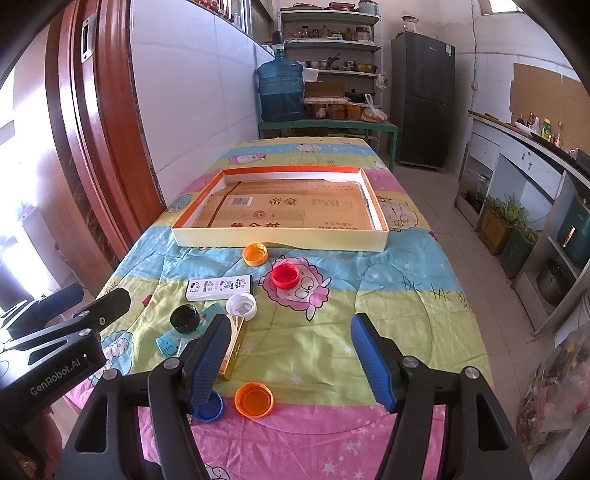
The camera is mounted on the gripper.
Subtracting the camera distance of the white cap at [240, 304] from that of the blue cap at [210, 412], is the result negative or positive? negative
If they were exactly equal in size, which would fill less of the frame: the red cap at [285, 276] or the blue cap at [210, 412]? the red cap
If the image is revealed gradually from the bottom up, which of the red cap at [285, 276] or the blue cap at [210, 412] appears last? the red cap
